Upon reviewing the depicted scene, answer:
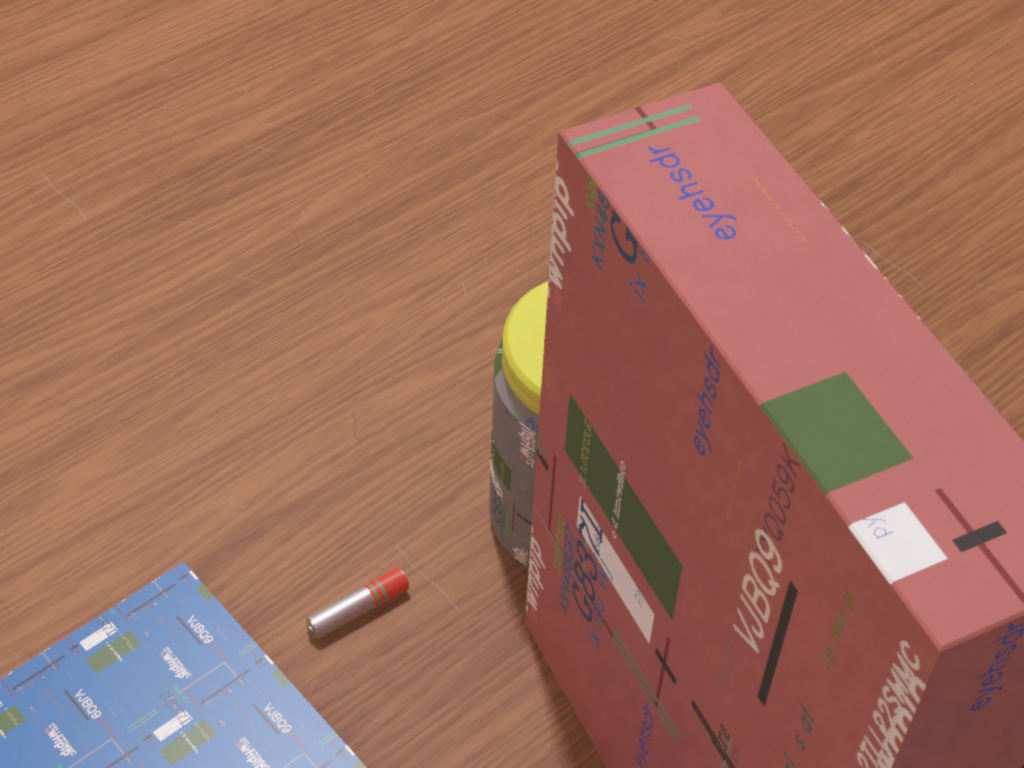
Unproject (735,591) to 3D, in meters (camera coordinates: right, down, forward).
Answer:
(0.064, 0.059, 0.492)

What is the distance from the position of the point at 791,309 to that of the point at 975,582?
0.304ft

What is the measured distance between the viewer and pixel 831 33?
0.964 m

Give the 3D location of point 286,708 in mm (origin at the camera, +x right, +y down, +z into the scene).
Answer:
(-88, 127, 670)

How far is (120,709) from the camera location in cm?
66.8

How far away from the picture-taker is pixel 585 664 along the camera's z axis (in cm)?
64.9

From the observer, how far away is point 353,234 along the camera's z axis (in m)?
0.851

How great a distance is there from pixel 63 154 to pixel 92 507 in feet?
0.746

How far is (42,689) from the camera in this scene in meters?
0.672

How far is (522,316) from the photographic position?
66.2 centimetres

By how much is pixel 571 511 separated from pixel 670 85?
1.284 ft

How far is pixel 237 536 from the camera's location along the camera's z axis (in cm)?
73.3

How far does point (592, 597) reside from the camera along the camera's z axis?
615 mm

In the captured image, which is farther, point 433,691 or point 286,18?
point 286,18

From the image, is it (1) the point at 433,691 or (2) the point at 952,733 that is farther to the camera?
(1) the point at 433,691

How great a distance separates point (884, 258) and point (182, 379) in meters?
0.347

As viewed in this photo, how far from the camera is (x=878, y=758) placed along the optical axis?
441 millimetres

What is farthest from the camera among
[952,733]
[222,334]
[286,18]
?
[286,18]

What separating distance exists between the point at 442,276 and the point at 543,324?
183mm

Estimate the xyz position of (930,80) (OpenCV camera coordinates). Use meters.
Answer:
(0.229, -0.166, 0.941)

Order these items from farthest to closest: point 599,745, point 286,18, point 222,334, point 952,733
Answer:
point 286,18 > point 222,334 > point 599,745 > point 952,733

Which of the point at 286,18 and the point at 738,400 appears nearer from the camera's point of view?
the point at 738,400

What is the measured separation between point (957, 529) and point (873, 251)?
1.502 ft
